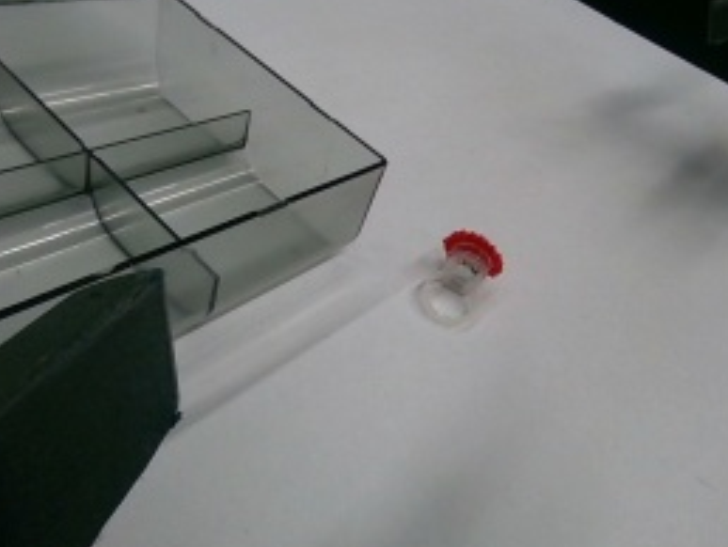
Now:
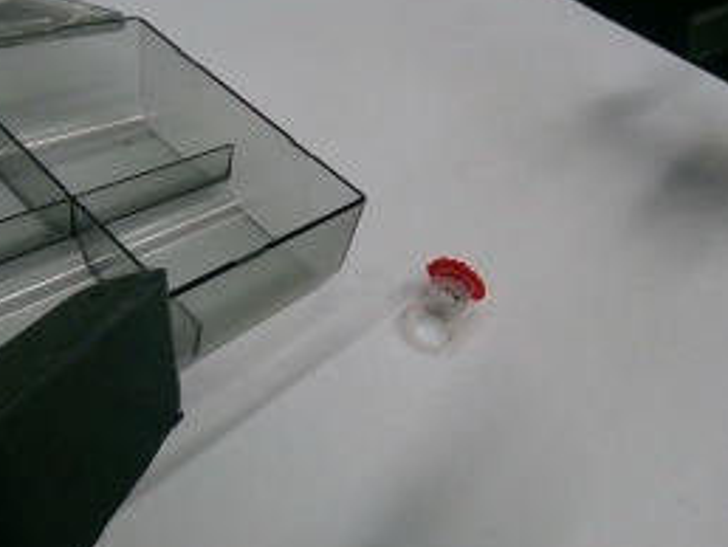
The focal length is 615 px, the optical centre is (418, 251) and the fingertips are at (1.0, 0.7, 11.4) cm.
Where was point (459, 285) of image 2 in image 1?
[477, 258]
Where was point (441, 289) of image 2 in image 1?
[458, 261]
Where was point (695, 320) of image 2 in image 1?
[708, 308]
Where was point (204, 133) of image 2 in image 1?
[220, 102]
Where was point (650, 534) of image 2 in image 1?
[672, 513]
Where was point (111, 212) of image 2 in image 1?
[124, 173]
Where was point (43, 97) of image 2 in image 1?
[58, 62]
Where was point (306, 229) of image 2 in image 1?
[327, 187]
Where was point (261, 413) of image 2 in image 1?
[276, 375]
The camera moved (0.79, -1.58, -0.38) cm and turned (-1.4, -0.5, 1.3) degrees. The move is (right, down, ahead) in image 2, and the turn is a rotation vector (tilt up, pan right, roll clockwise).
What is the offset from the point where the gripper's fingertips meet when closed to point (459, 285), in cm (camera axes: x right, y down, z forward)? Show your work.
Match in image 1: (477, 258)
Lens distortion: small
With the camera's turn undone = (477, 258) rotated by (1.4, 0.5, -1.3) degrees = (482, 242)
Parallax in y = 242 - 285 = -43 px
Pixels from centre = 242 - 251 = -9 px
Depth = (focal length · move down - pixels from centre · move ahead) / parallax = (615 · (-1.58) - (-9) · (-0.38)) / (-43) = (-971.7 - 3.42) / (-43) = -975.12 / (-43) = 22.7 cm
Right of the camera = (x - centre x) · depth / focal length = (459 - 418) · 22.7 / 615 = 1.5 cm
Down from the camera = (y - centre y) · depth / focal length = (285 - 251) · 22.7 / 615 = 1.3 cm
Offset = (right, down, depth) - fingertips = (1.5, 1.3, 22.7) - (1.0, 0.7, 11.4) = (0.5, 0.6, 11.3) cm
If I closed now, would that point be between the fingertips? no
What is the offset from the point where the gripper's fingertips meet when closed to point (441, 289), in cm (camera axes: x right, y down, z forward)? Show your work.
Match in image 1: (458, 261)
Lens distortion: small
With the camera's turn undone = (458, 261) rotated by (1.4, 0.5, -1.3) degrees = (463, 245)
Parallax in y = 245 - 289 = -44 px
Pixels from centre = 245 - 251 = -6 px
Depth = (focal length · move down - pixels from centre · move ahead) / parallax = (615 · (-1.58) - (-6) · (-0.38)) / (-44) = (-971.7 - 2.28) / (-44) = -973.98 / (-44) = 22.1 cm
Right of the camera = (x - centre x) · depth / focal length = (441 - 418) · 22.1 / 615 = 0.8 cm
Down from the camera = (y - centre y) · depth / focal length = (289 - 251) · 22.1 / 615 = 1.4 cm
Offset = (right, down, depth) - fingertips = (0.8, 1.4, 22.1) - (1.0, 0.7, 11.4) = (-0.2, 0.7, 10.7) cm
If I closed now, would that point be between the fingertips? no
